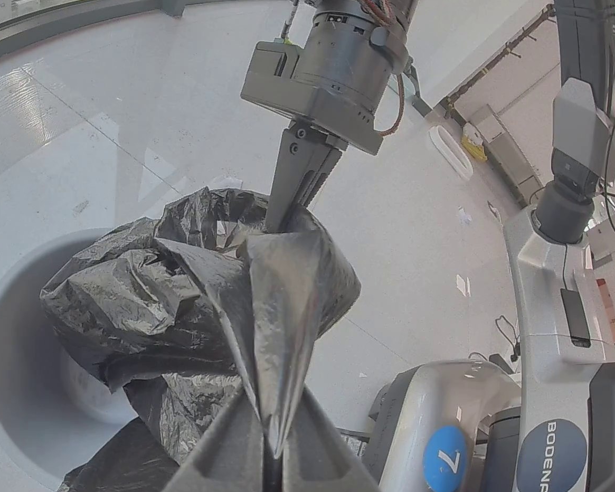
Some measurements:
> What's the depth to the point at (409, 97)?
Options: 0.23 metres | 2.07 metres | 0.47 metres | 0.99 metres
2.07 metres
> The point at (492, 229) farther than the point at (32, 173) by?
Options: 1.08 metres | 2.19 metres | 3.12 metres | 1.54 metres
1.54 metres
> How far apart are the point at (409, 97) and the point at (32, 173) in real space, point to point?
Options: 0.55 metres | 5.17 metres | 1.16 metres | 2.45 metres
2.45 metres
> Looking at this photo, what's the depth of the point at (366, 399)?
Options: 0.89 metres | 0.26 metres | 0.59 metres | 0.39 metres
0.59 metres
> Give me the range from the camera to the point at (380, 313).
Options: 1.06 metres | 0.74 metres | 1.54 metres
0.74 metres
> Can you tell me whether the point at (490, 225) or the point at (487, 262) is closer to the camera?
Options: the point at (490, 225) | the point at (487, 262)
the point at (487, 262)
